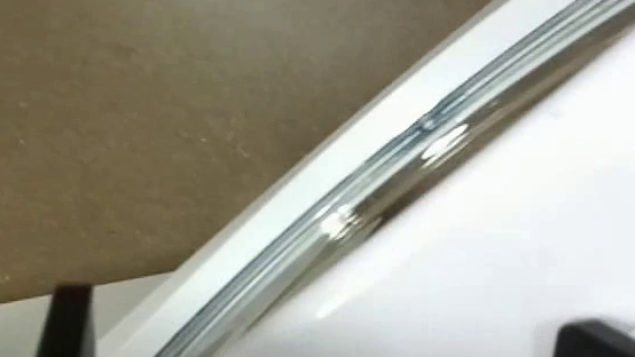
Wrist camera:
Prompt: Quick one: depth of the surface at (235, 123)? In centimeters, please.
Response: roughly 97.6 centimeters

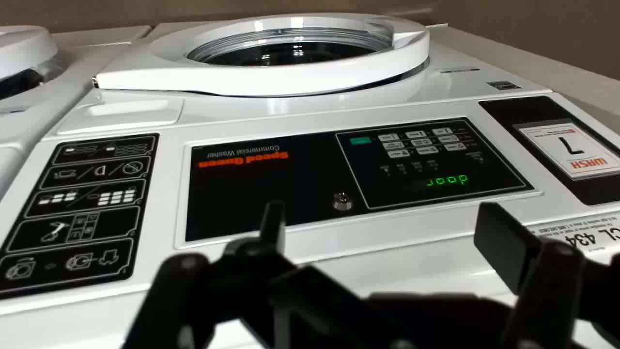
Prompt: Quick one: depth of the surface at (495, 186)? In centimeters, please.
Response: roughly 32.3 centimeters

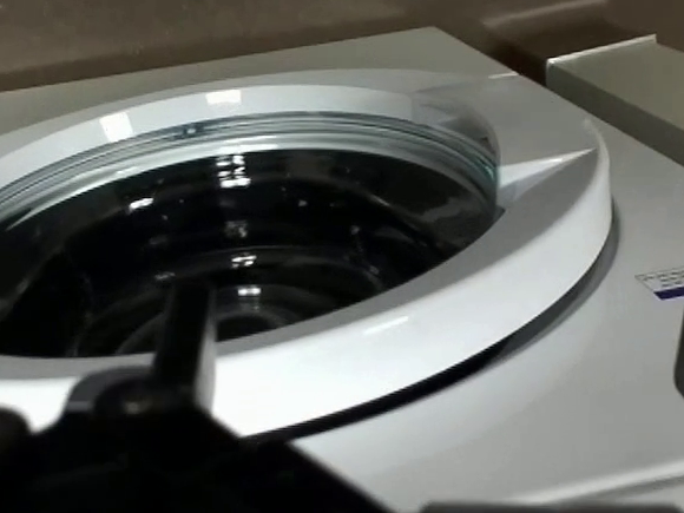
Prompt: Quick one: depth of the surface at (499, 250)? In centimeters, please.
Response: roughly 45.3 centimeters

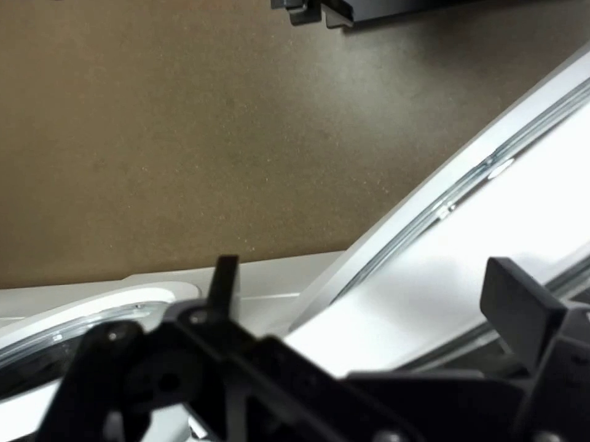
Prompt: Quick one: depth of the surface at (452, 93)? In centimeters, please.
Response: roughly 91.0 centimeters

